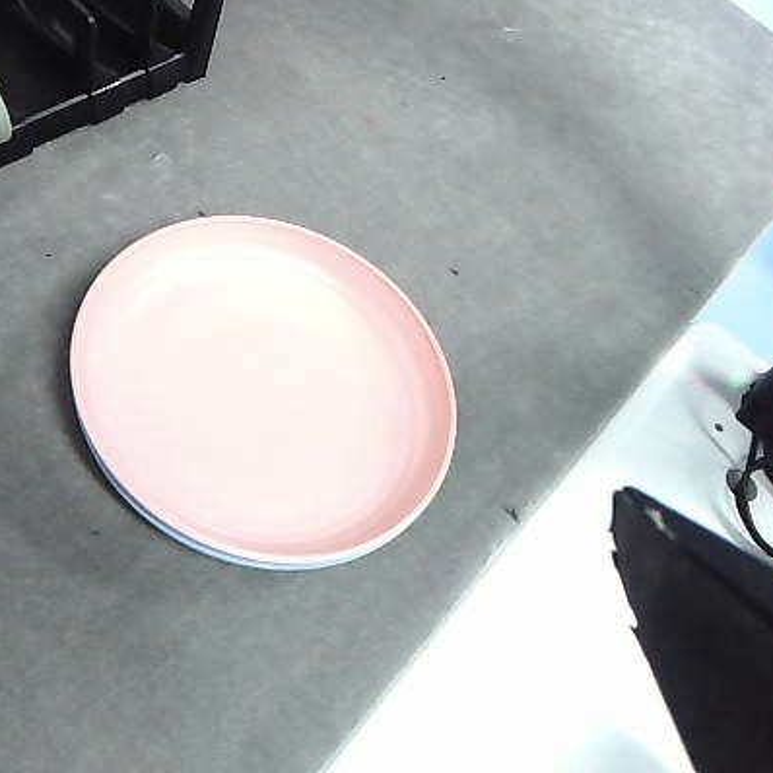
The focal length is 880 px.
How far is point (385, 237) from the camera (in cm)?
56.8
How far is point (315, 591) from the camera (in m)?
0.424
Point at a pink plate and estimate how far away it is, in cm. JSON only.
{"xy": [263, 383], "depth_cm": 47.4}
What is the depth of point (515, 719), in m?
0.418
